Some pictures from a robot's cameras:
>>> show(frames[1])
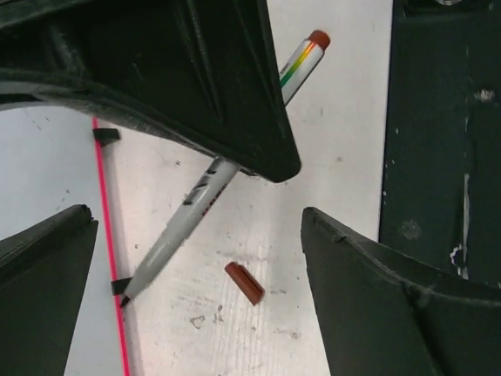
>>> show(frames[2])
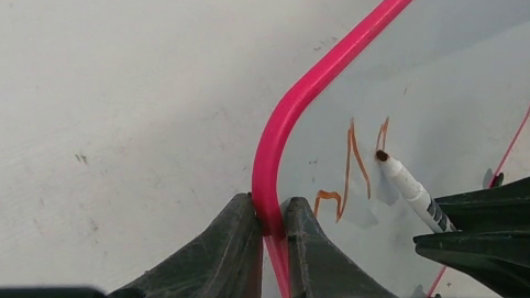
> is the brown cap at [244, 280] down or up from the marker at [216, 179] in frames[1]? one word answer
Down.
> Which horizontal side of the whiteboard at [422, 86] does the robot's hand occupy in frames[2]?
Left.
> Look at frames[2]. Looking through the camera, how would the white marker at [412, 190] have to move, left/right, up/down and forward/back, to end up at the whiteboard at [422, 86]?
3mm to the right / 45mm up / 4mm back.
